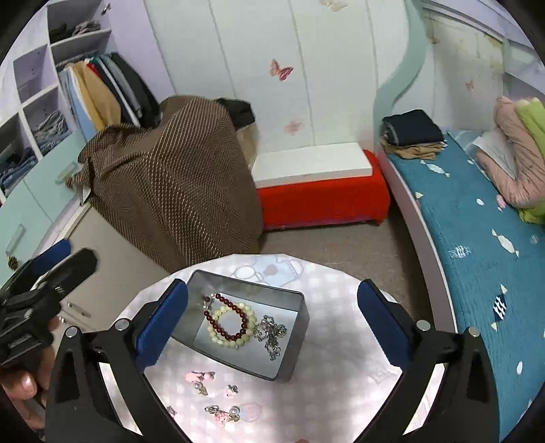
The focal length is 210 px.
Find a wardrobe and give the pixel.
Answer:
[40, 102]

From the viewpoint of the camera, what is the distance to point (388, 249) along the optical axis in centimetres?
101.8

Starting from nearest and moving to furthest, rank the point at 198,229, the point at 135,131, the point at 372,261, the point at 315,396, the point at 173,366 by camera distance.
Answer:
the point at 315,396
the point at 173,366
the point at 198,229
the point at 135,131
the point at 372,261

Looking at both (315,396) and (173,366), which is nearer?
(315,396)

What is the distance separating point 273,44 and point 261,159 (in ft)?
2.239

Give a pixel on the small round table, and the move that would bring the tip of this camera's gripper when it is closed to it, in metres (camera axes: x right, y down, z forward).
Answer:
[340,299], offset (0.086, 0.062, 0.118)

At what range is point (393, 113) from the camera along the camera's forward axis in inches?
36.95

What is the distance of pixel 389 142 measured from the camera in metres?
0.883

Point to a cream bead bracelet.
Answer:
[231,327]

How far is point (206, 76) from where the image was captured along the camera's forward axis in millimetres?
918

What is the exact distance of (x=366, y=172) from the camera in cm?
93.7

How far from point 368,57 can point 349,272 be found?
1138 millimetres

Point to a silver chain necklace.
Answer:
(272,332)

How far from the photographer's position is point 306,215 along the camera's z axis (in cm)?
112.7

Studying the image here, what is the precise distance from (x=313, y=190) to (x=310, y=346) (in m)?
0.856

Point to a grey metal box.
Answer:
(293, 308)

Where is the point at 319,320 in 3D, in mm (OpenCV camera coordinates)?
(58, 121, 235)

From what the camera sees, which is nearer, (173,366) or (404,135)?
(173,366)

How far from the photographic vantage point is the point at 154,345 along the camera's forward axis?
6.6cm

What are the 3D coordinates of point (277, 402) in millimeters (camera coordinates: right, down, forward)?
(6, 203, 172)

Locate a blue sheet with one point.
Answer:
(477, 245)

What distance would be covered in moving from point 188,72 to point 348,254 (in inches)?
53.19

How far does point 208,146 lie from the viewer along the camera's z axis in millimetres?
686
